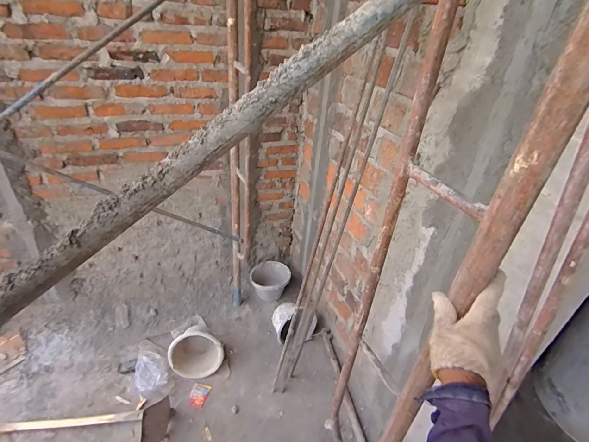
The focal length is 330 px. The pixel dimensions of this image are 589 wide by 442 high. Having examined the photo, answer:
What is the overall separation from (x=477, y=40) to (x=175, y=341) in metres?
1.71

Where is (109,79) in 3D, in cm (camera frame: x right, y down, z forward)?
(-79.8, -61.2, 141.5)

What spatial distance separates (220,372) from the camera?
1693 mm

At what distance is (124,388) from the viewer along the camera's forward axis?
62.52 inches

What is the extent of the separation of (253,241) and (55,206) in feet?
3.57

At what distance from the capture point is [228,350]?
1795 millimetres

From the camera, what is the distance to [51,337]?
70.91 inches

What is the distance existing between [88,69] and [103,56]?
0.08 meters

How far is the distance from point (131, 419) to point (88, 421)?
8.84 inches

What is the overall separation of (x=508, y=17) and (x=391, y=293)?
95.1 cm

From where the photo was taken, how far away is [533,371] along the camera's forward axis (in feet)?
5.89

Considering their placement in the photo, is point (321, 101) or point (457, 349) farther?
point (321, 101)

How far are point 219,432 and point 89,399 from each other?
0.65m

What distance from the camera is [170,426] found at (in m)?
1.48

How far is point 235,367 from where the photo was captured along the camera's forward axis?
1.73 metres

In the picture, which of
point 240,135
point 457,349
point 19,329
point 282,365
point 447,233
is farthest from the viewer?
point 19,329

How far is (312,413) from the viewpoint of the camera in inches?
60.31

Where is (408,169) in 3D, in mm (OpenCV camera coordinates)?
(186, -84, 536)

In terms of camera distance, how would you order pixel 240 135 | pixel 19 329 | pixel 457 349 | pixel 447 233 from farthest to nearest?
pixel 19 329 > pixel 447 233 > pixel 457 349 > pixel 240 135

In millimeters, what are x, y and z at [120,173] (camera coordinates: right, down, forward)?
(-878, -239, 1647)

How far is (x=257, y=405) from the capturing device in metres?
1.57

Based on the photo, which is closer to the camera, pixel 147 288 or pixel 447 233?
pixel 447 233

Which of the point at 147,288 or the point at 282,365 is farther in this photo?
the point at 147,288
